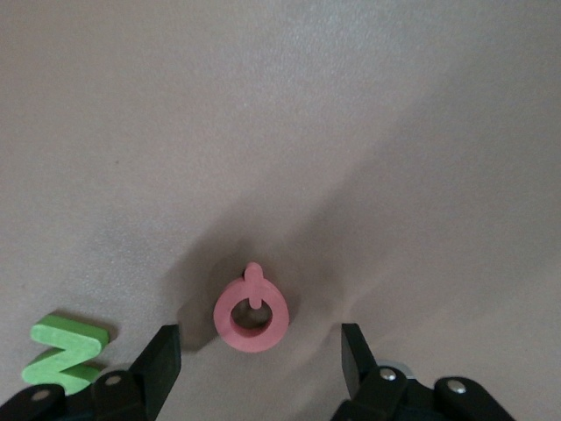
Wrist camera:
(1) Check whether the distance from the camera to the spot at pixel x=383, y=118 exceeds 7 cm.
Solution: yes
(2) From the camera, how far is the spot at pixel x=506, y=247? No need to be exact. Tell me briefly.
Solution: About 15 cm.
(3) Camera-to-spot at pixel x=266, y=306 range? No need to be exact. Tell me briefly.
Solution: Estimated at 15 cm.
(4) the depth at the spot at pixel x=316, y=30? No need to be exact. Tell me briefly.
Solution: 14 cm or so.
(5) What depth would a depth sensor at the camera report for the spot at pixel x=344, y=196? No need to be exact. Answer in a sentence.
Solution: It's about 15 cm away.
